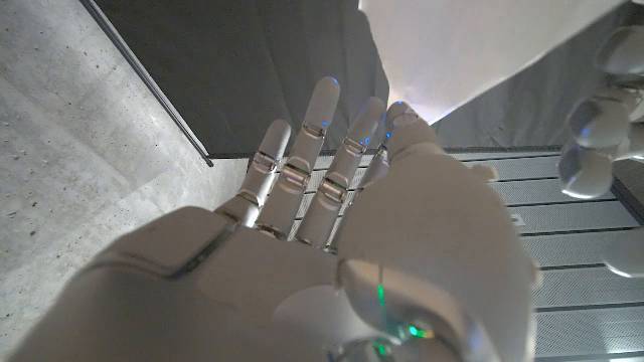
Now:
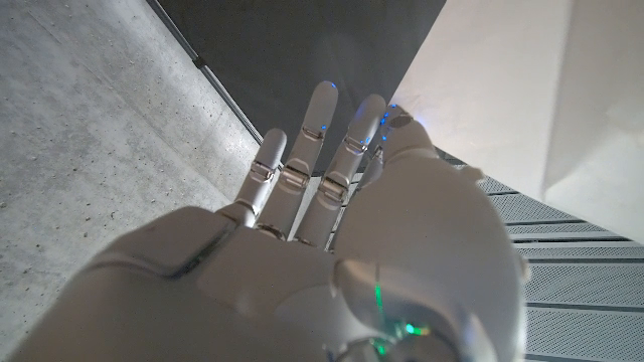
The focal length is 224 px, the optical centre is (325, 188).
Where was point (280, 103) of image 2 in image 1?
[197, 66]
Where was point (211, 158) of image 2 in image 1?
[97, 121]
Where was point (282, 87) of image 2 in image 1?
[199, 48]
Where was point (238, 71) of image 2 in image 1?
[140, 16]
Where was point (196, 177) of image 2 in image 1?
[71, 142]
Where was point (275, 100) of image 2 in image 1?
[190, 61]
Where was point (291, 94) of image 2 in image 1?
[211, 57]
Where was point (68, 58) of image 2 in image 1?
out of view
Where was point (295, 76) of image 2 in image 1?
[216, 38]
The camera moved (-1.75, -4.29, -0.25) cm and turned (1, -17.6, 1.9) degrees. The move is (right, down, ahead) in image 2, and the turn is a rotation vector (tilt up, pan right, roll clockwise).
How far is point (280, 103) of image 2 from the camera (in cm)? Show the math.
In image 1: (197, 66)
Lens distortion: small, but non-square pixels can throw off triangulation
Estimated depth ≈ 73.5 cm
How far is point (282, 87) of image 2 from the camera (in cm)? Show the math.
In image 1: (199, 48)
Lens distortion: small, but non-square pixels can throw off triangulation
Estimated depth ≈ 68.7 cm
